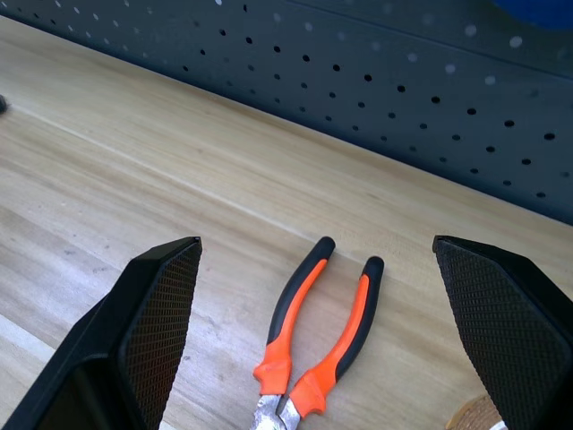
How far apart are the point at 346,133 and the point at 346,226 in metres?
0.106

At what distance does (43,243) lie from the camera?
266 millimetres

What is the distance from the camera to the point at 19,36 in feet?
1.402

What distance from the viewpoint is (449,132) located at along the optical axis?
29.1 cm

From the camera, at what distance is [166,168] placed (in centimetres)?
31.1

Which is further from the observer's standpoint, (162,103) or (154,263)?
(162,103)

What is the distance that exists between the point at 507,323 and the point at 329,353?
152 mm

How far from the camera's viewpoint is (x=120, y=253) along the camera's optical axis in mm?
263

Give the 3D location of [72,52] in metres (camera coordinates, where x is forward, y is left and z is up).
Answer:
(0.414, 0.247, 0.193)

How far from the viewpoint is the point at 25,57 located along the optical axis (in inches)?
15.97

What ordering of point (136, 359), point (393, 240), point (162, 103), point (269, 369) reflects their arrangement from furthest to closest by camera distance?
point (162, 103) → point (393, 240) → point (269, 369) → point (136, 359)

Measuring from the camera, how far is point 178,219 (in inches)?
11.05

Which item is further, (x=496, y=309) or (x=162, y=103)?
(x=162, y=103)

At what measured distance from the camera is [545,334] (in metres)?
0.061

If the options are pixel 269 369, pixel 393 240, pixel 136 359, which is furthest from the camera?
pixel 393 240

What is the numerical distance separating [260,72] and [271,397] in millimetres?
277

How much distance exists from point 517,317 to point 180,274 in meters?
0.072

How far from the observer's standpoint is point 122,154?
0.319 metres

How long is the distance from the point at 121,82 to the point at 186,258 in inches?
14.41

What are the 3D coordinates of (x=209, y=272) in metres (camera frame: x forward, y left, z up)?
(0.258, 0.053, -0.042)

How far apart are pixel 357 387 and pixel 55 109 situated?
0.375 metres

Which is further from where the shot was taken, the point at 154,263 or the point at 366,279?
the point at 366,279

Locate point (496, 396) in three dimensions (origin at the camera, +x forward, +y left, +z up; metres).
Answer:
(0.074, -0.045, -0.038)
